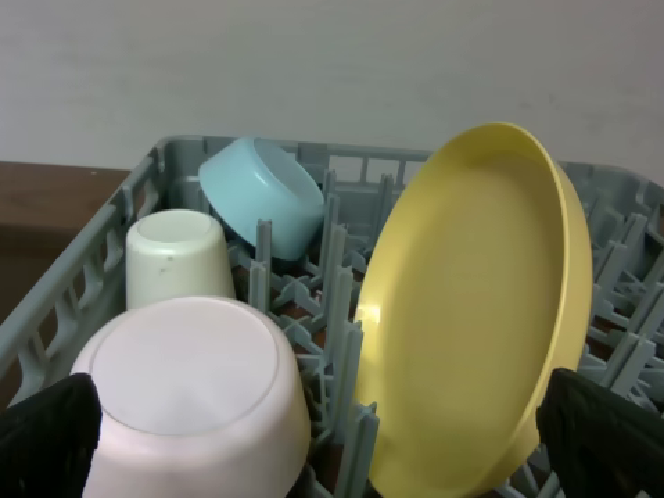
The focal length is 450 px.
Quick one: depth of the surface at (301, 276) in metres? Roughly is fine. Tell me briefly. The surface at (301, 276) has a depth from the camera of 0.41 m.
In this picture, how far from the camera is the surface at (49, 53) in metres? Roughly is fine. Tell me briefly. Looking through the camera, the surface at (49, 53) is about 0.52 m away.
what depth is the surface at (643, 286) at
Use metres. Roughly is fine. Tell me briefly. The estimated depth of the surface at (643, 286) from the camera is 0.42 m.
